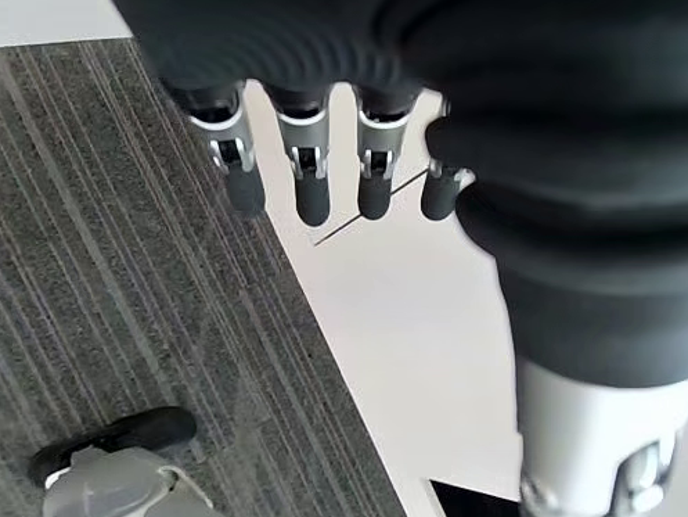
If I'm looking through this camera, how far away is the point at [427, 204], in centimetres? 16.7
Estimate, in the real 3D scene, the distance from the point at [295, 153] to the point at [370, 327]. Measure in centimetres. 49.9
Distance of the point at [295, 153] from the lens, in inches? 6.0
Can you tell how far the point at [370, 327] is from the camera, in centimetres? 62.8
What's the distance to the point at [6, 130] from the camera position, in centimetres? 60.3
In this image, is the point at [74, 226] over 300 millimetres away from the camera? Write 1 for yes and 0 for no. 1
